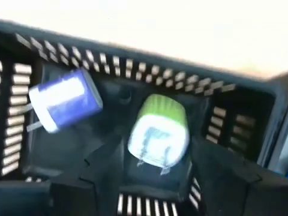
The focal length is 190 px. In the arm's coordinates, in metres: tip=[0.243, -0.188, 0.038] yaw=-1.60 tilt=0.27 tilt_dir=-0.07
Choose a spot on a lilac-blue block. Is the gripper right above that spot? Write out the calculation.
Lilac-blue block: at (61, 103)
Going straight down, the gripper lands at: (150, 128)
Offset right in the image ≈ -0.058 m
Offset up in the image ≈ 0.021 m
Image right, in the arm's axes = (cos(yaw), sin(yaw)) = (cos(-1.60), sin(-1.60)) = (-0.029, -1.000)
Image up, in the arm's axes = (-sin(yaw), cos(yaw)) = (1.000, -0.029)
Move = offset right × image right + offset up × image up = -0.058 × (-0.029, -1.000) + 0.021 × (1.000, -0.029) = (0.023, 0.057) m
New position = tip + move = (0.243, -0.188) + (0.023, 0.057) = (0.266, -0.131) m
Length of the move = √(0.023² + 0.057²) = 0.061 m
Lined up (within 0.02 m)? 0.061 ≥ 0.02, so no
